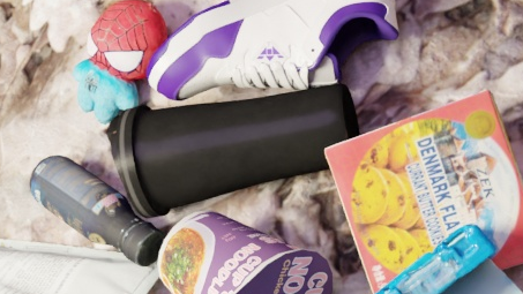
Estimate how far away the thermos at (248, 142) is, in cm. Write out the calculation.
Edge pixels: (117, 170), (353, 103)
Actual size across the view ≈ 22.6 cm
Size in pixels = sqrt((353 - 117)^2 + (170 - 103)^2) = 245 px
Focal length ≈ 1060 px
Distance from the camera = focal length * actual size / size in pixels = 1060 * 22.6 / 245 = 97.8 cm
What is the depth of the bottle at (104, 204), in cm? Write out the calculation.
Edge pixels: (33, 168), (158, 255)
Actual size across the view ≈ 14.9 cm
Size in pixels = sqrt((158 - 33)^2 + (255 - 168)^2) = 152 px
Distance from the camera = focal length * actual size / size in pixels = 1060 * 14.9 / 152 = 103.9 cm
